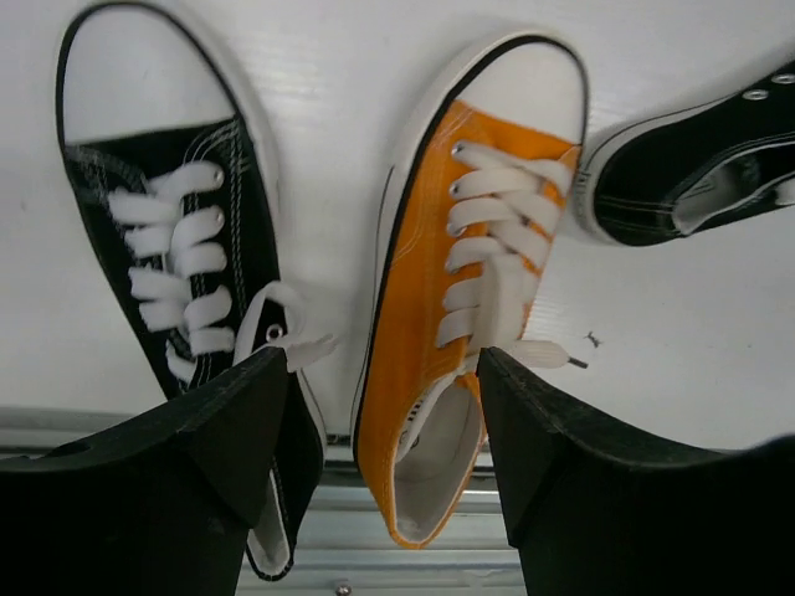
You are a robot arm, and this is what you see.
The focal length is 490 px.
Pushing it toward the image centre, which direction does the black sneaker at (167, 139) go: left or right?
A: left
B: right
B
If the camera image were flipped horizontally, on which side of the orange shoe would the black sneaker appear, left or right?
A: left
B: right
B
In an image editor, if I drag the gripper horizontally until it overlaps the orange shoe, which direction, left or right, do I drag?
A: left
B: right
B
